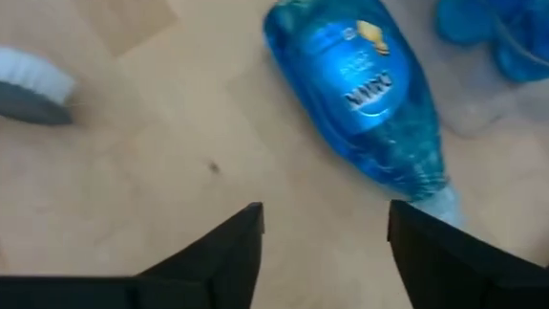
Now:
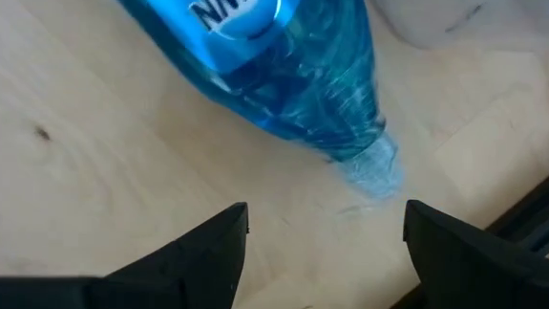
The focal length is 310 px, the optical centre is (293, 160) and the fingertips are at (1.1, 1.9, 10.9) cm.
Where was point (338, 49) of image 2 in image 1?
[421, 128]
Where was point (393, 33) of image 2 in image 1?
[448, 127]
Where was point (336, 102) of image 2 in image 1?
[418, 159]
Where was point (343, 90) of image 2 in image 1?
[423, 152]
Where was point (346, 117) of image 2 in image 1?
[423, 168]
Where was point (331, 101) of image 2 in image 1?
[415, 158]
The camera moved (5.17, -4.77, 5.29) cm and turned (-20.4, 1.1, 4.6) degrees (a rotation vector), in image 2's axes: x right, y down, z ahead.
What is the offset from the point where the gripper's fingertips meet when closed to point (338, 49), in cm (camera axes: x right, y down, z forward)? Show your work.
In image 1: (421, 128)
Lens distortion: small
With the camera's turn undone = (421, 128) rotated by (20.4, -1.1, -4.6) degrees = (420, -4)
Shift in x = 420 - 338 = 82 px
Pixels from centre = 420 - 293 = 127 px
Depth = (focal length × move right - pixels from centre × move ahead) / shift = (310 × 5.17 - 127 × 5.29) / 82 = (1602.7 - 671.83) / 82 = 930.87 / 82 = 11.4 cm
Right of the camera = (x - centre x) × depth / focal length = (338 - 293) × 11.4 / 310 = 1.7 cm
Down from the camera = (y - centre y) × depth / focal length = (49 - 160) × 11.4 / 310 = -4.1 cm
Offset = (right, down, depth) - fingertips = (1.7, -4.1, 11.4) - (1.1, 1.9, 10.9) = (0.6, -6.0, 0.5) cm
Would closing now pinch that exact spot? no
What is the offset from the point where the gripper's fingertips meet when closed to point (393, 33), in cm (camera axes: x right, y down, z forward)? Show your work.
In image 1: (448, 127)
Lens distortion: small
With the camera's turn undone = (448, 127) rotated by (20.4, -1.1, -4.6) degrees = (450, -8)
Shift in x = 450 - 393 = 57 px
Pixels from centre = 450 - 293 = 157 px
Depth = (focal length × move right - pixels from centre × move ahead) / shift = (310 × 5.17 - 157 × 5.29) / 57 = (1602.7 - 830.53) / 57 = 772.17 / 57 = 13.5 cm
Right of the camera = (x - centre x) × depth / focal length = (393 - 293) × 13.5 / 310 = 4.4 cm
Down from the camera = (y - centre y) × depth / focal length = (33 - 160) × 13.5 / 310 = -5.5 cm
Offset = (right, down, depth) - fingertips = (4.4, -5.5, 13.5) - (1.1, 1.9, 10.9) = (3.3, -7.4, 2.6) cm
Would closing now pinch that exact spot? no
